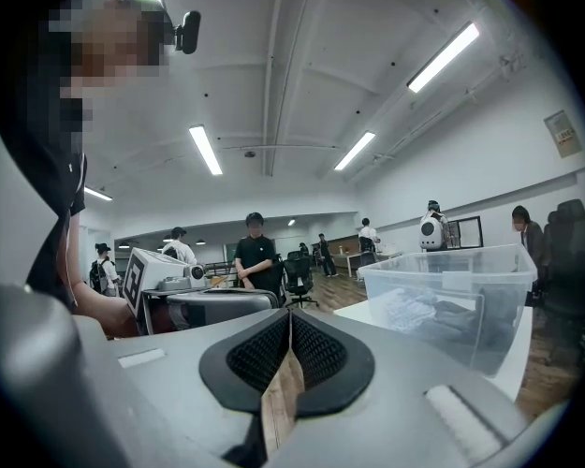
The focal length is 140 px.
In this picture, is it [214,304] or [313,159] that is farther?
[313,159]

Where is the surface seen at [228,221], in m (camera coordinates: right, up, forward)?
(-1.678, 0.338, 3.537)

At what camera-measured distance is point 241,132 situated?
2435mm

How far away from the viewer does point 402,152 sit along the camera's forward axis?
8.633ft

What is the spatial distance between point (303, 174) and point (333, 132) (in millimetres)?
1673

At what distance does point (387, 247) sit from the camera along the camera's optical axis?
3.180m

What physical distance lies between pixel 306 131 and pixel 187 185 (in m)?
3.378

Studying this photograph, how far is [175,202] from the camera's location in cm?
319.3

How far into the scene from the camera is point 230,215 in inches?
140.05

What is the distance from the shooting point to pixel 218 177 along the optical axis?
354.4cm

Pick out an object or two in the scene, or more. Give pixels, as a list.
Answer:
- basket (459, 295)

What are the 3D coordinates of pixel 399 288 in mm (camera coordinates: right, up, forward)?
(373, -189, 408)

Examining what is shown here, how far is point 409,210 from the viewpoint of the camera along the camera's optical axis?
110.60 inches

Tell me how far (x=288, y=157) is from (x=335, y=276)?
4.153 m

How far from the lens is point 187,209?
3.279m

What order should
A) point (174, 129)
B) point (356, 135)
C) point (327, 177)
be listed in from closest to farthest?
point (174, 129) → point (356, 135) → point (327, 177)

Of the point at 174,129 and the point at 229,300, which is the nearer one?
the point at 229,300

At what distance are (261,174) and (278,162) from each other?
30.25 inches
